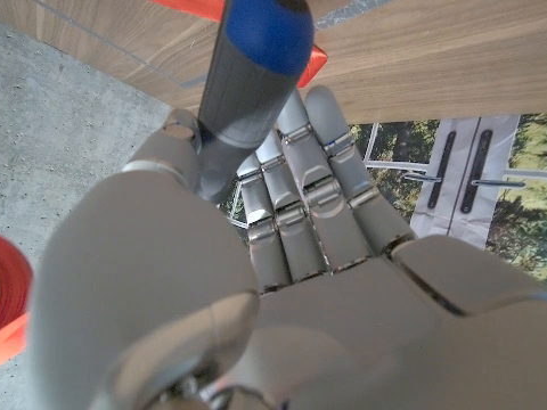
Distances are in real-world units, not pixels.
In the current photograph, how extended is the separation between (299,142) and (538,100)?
0.399 meters

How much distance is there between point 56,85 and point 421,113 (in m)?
0.829

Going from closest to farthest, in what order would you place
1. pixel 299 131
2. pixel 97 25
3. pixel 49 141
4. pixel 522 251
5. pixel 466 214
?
pixel 299 131, pixel 522 251, pixel 466 214, pixel 97 25, pixel 49 141

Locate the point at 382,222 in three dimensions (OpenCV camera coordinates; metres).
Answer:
(0.041, 0.006, 0.095)

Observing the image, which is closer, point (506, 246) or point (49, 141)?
point (506, 246)

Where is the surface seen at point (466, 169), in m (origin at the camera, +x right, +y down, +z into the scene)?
(0.300, -0.051, 0.393)

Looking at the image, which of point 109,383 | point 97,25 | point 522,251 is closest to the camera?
point 109,383

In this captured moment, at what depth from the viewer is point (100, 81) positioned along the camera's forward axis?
698mm

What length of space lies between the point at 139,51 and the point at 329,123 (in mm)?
556

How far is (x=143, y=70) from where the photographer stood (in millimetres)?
599

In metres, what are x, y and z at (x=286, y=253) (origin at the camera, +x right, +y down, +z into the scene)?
(0.006, 0.020, 0.115)

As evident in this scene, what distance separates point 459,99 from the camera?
0.370 metres

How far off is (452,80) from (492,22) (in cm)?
9.5

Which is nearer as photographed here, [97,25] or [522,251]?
[522,251]

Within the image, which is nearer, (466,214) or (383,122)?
(466,214)

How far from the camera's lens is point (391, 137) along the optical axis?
492 millimetres

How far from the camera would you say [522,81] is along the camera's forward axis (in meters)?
0.304

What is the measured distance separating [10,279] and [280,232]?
0.551 ft

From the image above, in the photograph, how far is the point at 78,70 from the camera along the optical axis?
0.665 meters

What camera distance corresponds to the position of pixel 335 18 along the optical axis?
296 mm

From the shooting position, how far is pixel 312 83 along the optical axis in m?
0.446

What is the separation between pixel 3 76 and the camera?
584mm

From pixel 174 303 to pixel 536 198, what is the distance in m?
0.460
